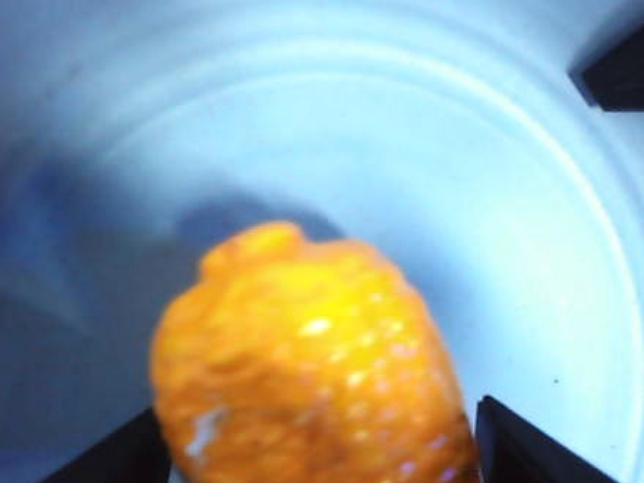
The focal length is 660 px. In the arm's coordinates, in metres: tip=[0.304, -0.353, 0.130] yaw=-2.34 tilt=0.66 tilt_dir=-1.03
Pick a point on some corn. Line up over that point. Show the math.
Corn: at (316, 419)
Going straight down, the gripper lands at: (332, 418)
Gap right in the image ≈ -0.007 m
Gap up in the image ≈ -0.001 m
Image right, in the arm's axes = (cos(yaw), sin(yaw)) = (cos(-2.34), sin(-2.34)) = (-0.696, -0.718)
Image up, in the arm's axes = (-sin(yaw), cos(yaw)) = (0.718, -0.696)
Move = gap right × image right + gap up × image up = -0.007 × (-0.696, -0.718) + (-0.001) × (0.718, -0.696) = (0.004, 0.006) m
New position = tip + move = (0.304, -0.353) + (0.004, 0.006) = (0.308, -0.347) m
Length of the move = √(0.004² + 0.006²) = 0.007 m
Already lined up (within 0.02 m)? 0.007 < 0.02, so yes
